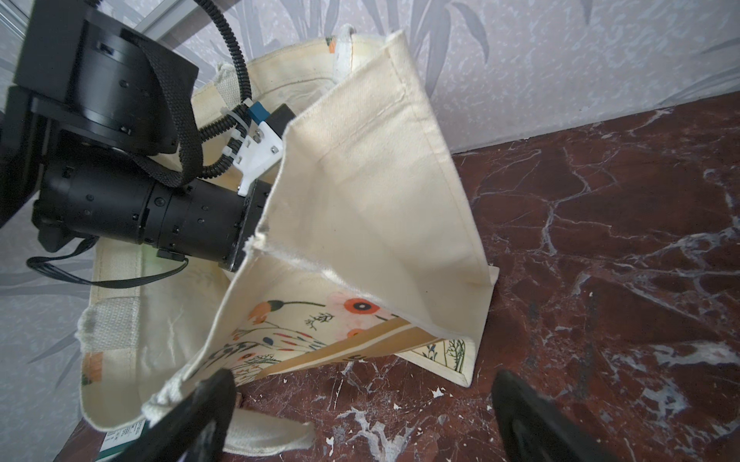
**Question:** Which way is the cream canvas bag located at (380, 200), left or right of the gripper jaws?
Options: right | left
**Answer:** right

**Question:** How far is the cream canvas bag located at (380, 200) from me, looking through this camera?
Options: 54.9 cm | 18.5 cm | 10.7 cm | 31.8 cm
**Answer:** 18.5 cm

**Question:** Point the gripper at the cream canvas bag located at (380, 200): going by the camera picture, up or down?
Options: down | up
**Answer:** up

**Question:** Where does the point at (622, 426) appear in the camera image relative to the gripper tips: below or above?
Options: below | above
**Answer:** below

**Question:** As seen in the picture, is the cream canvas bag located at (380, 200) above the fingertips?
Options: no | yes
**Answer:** yes

